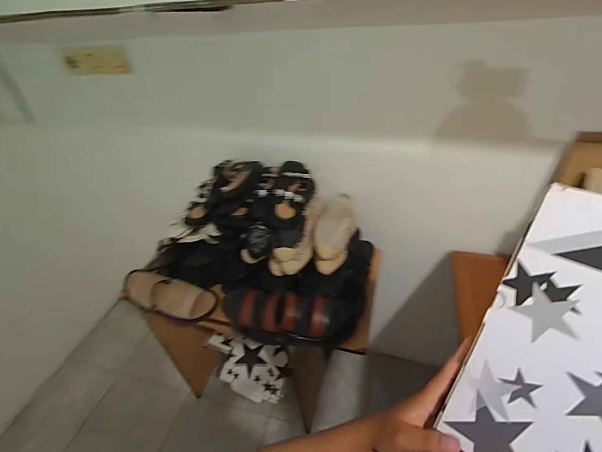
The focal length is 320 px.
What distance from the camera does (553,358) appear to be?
0.285 metres

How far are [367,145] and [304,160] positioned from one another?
27.8cm

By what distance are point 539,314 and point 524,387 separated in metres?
0.068

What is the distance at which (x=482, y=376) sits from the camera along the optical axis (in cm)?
30.0

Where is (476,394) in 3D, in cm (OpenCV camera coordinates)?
(16.3, 15.6, 29.6)

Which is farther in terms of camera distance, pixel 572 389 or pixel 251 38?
pixel 251 38

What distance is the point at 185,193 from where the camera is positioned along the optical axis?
1102mm

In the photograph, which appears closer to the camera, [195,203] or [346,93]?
[195,203]

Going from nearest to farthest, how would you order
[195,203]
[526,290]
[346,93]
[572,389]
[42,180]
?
[572,389] → [526,290] → [42,180] → [195,203] → [346,93]

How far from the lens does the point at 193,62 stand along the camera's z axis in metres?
1.011

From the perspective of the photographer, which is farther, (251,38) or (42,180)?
(251,38)

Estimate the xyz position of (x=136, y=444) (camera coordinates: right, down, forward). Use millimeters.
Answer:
(-630, 837, 1224)

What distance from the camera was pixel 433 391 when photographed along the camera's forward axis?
1.064 ft

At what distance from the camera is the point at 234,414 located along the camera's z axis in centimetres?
130.8

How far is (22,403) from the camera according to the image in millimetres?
1268

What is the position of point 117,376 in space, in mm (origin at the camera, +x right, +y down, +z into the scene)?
(-840, 687, 1458)

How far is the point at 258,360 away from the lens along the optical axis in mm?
1245

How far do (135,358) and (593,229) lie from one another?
1.718 metres

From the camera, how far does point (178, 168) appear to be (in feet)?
3.438

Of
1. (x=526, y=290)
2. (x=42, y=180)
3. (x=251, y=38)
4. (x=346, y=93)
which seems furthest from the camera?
(x=346, y=93)

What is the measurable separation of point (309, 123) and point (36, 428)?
161.6cm

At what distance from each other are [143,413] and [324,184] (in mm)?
1219

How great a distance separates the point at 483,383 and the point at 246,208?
70.1 cm
